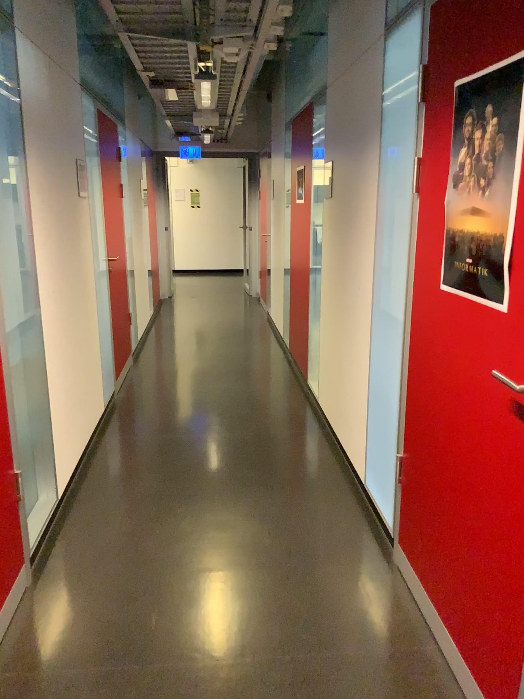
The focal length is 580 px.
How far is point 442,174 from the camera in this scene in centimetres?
185

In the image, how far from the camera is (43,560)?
242 centimetres

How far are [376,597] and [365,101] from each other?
220 cm

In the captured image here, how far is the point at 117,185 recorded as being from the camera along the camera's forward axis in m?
4.38

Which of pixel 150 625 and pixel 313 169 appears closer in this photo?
pixel 150 625

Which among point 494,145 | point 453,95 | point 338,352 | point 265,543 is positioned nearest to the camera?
point 494,145

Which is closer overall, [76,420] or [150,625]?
[150,625]

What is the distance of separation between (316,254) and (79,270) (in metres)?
1.85

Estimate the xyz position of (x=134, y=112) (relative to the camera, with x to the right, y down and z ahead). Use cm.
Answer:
(-98, -178, 449)

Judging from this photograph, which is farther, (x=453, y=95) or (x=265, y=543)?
(x=265, y=543)

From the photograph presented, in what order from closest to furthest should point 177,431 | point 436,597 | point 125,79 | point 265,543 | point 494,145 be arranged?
point 494,145 < point 436,597 < point 265,543 < point 177,431 < point 125,79

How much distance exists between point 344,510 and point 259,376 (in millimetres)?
2254

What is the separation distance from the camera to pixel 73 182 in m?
3.04

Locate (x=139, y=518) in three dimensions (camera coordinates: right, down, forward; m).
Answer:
(-0.58, 0.84, 2.75)

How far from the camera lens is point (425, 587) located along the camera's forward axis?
2076 millimetres

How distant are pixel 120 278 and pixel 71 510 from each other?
209cm

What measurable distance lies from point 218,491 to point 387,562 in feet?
3.21

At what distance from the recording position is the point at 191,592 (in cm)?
224

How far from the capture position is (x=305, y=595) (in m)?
2.22

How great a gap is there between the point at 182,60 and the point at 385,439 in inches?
101

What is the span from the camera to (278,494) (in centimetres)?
300

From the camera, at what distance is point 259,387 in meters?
4.71

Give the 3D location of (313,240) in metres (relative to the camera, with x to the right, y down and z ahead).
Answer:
(0.40, -0.77, 4.43)
